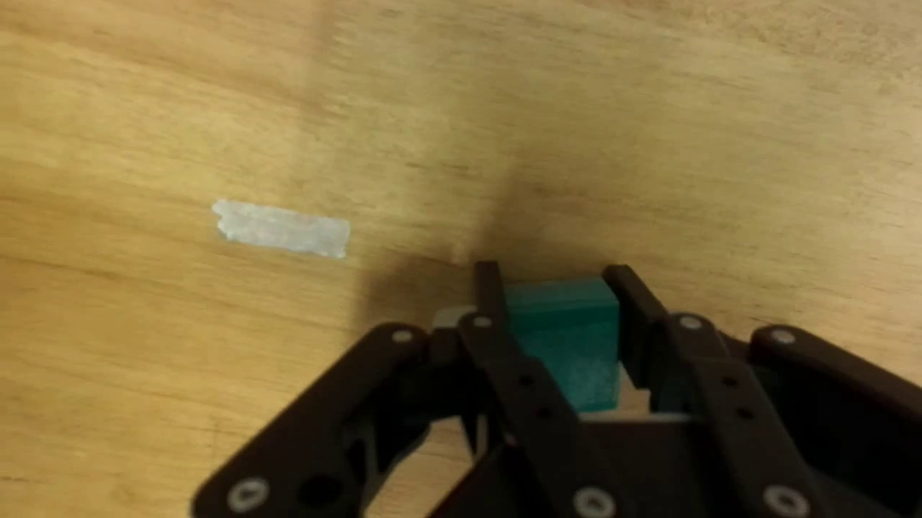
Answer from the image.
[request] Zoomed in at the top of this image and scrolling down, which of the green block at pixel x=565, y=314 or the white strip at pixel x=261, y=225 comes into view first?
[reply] The white strip
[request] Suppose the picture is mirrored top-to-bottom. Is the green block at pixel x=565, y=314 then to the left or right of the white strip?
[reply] Right
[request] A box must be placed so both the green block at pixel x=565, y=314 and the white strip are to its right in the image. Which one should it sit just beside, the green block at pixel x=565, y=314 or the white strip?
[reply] The white strip
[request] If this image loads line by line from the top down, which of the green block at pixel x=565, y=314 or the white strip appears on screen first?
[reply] The white strip
